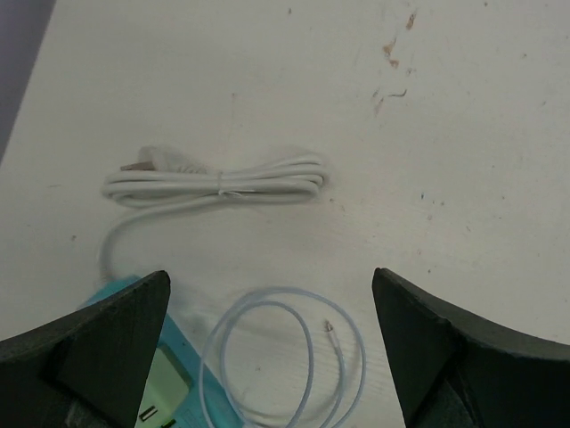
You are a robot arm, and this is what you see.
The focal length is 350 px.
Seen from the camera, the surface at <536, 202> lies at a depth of 11.6 inches.
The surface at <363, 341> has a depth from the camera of 11.4 inches.
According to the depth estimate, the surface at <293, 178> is 11.6 inches from the camera.
